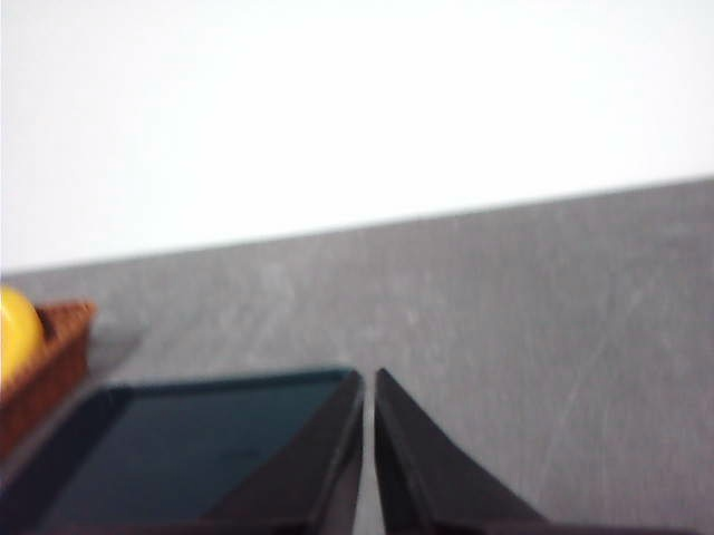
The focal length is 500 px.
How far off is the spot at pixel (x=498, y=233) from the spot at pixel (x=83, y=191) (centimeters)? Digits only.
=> 63
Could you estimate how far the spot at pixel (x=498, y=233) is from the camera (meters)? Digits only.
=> 0.65
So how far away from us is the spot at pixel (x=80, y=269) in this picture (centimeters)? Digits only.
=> 82
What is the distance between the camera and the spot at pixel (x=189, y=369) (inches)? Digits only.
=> 20
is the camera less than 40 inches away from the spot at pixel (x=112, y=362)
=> yes
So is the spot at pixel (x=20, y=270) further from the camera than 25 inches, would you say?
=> yes
